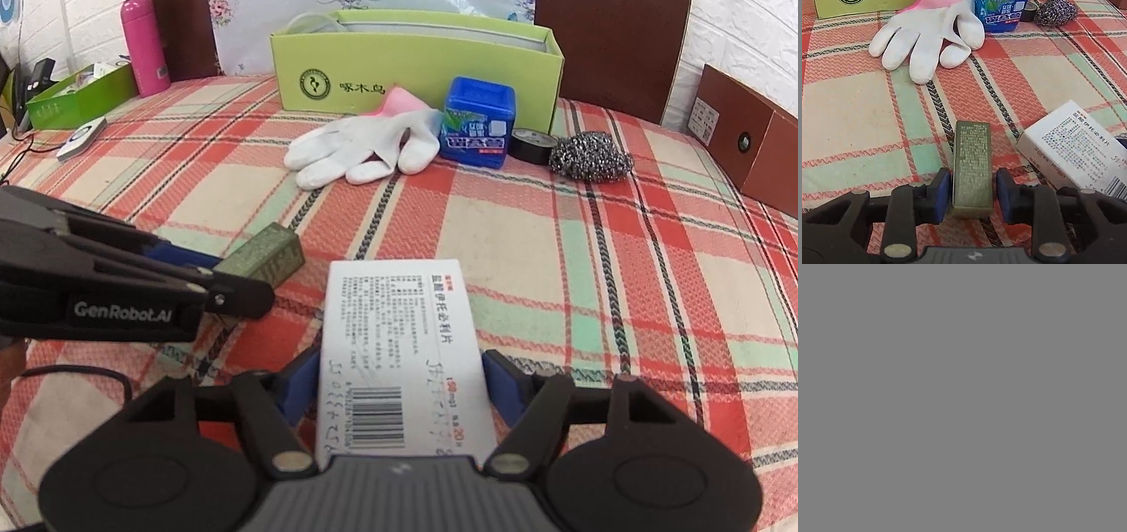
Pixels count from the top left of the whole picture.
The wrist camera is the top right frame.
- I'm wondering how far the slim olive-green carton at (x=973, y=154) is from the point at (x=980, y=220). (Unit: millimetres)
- 43 millimetres
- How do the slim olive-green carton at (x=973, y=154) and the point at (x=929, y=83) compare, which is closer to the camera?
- the slim olive-green carton at (x=973, y=154)
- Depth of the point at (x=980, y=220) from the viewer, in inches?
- 6.2 inches
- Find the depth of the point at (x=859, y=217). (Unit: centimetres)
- 8.0 centimetres
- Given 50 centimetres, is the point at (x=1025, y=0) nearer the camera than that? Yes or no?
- yes
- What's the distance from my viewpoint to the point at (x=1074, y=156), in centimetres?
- 17.3 centimetres
